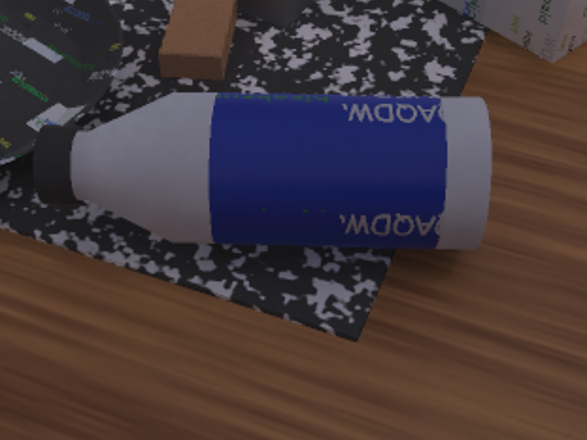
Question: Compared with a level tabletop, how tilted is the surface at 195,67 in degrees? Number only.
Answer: 90

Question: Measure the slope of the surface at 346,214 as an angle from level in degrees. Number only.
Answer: 78

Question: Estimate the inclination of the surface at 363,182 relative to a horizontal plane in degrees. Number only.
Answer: 53

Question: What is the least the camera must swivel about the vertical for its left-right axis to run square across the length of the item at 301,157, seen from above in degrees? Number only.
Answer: 88

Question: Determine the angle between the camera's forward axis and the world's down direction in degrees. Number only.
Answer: 43

